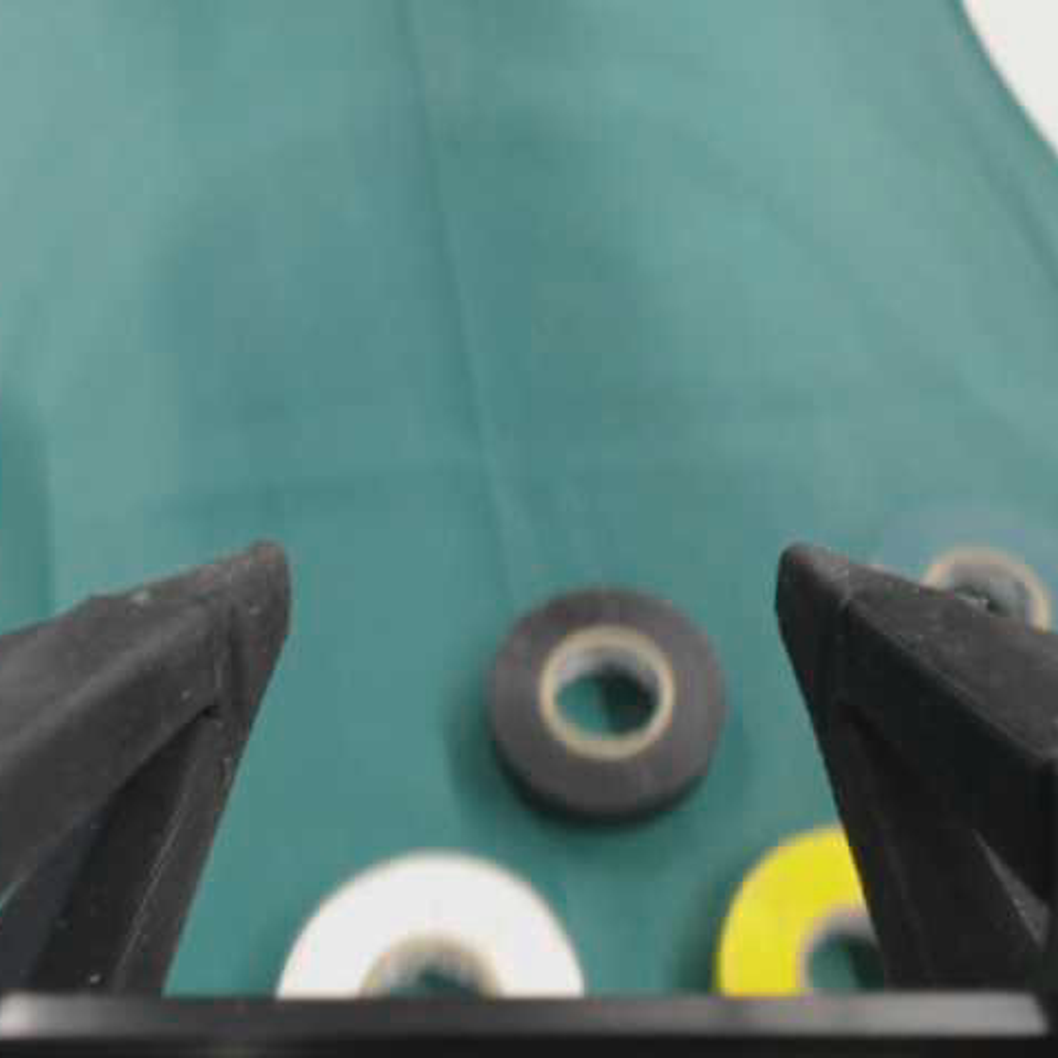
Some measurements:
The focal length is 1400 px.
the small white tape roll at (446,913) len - 2.6 inches
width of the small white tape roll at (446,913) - 1.2 inches
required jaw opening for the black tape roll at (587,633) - 2.6 inches
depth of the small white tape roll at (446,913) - 14.3 inches
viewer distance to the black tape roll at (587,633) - 16.1 inches
